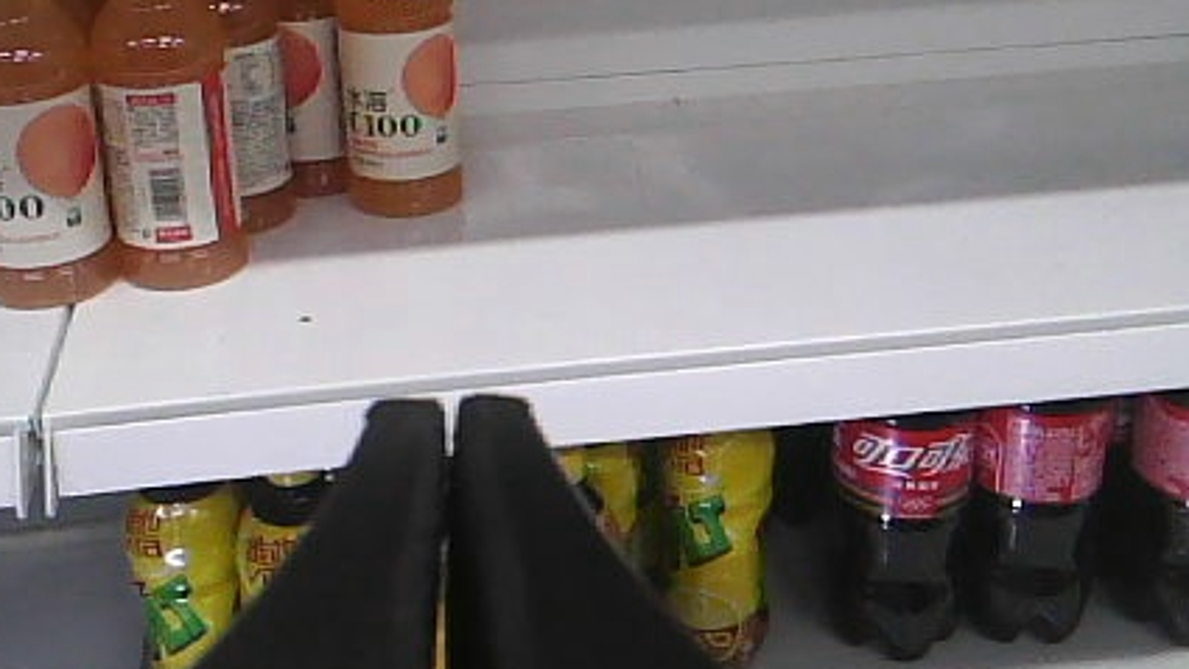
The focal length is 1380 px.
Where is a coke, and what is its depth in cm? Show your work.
Pixel: (896, 468)
Edges: (843, 536), (952, 536)
Size in the image = 952 - 843 = 109 px
Actual size: about 6.2 cm
Depth = focal length * actual size / size in the image = 1380 * 6.2 / 109 = 78.5 cm
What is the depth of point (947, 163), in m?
0.80
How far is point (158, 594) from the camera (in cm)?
75.7
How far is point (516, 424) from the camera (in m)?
0.11
